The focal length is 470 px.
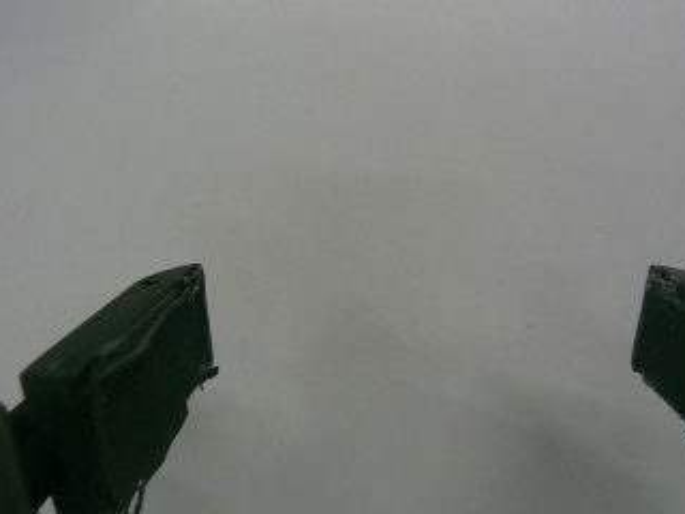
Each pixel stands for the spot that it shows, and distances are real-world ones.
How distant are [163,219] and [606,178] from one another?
0.497ft

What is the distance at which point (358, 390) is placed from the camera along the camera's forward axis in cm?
12.1

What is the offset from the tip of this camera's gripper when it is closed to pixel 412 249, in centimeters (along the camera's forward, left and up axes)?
(3.3, -0.4, 1.1)

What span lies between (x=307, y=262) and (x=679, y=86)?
6.64 inches

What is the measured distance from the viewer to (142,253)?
0.494ft

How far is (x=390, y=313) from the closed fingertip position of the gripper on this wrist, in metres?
0.023

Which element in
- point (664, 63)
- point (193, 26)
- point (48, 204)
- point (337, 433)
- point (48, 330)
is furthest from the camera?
point (193, 26)

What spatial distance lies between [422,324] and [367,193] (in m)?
0.051

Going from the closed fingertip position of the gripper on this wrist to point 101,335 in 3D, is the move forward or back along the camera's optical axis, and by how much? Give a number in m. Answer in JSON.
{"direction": "back", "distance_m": 0.044}

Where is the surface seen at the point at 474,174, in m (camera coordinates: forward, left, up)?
(0.160, -0.046, 0.029)

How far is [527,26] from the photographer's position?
0.678 feet

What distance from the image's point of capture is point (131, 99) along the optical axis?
0.193m

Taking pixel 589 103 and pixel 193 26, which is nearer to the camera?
pixel 589 103

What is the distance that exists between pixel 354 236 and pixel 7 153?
0.442 feet

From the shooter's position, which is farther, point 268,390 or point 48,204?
point 48,204

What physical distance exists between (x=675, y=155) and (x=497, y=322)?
100 millimetres

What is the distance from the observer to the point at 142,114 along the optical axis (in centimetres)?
18.8

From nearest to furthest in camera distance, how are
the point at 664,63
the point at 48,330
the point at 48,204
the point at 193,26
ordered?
the point at 48,330 < the point at 48,204 < the point at 664,63 < the point at 193,26

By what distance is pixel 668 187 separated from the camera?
0.497 ft

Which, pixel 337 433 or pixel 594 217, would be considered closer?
pixel 337 433

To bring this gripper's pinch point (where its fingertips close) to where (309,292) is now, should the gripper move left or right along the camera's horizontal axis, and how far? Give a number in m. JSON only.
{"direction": "left", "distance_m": 0.028}

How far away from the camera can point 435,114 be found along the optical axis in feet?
0.583

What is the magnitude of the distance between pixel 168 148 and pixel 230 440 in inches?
4.31

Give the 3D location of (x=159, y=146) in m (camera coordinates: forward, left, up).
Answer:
(0.177, 0.067, 0.041)

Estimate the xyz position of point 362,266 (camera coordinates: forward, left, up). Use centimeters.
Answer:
(14.2, -0.7, -0.3)

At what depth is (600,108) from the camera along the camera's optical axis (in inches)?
6.87

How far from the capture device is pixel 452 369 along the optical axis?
0.402 feet
